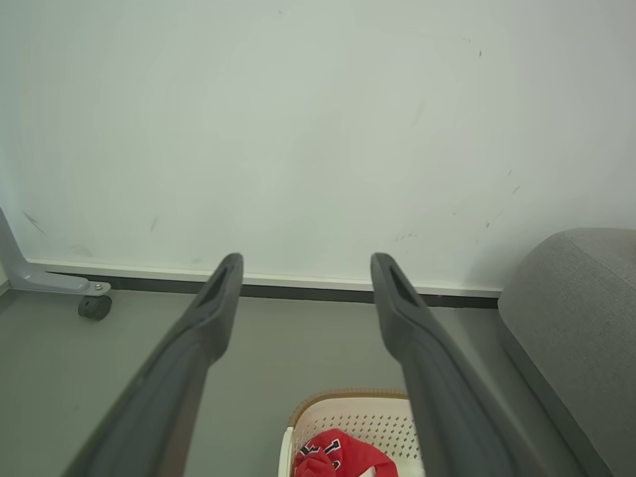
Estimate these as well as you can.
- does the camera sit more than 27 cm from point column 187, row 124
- yep
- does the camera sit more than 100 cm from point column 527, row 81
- nope
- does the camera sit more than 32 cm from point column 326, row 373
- yep
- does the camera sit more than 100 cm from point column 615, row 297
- nope
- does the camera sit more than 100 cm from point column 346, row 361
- nope
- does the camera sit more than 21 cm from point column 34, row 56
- yep
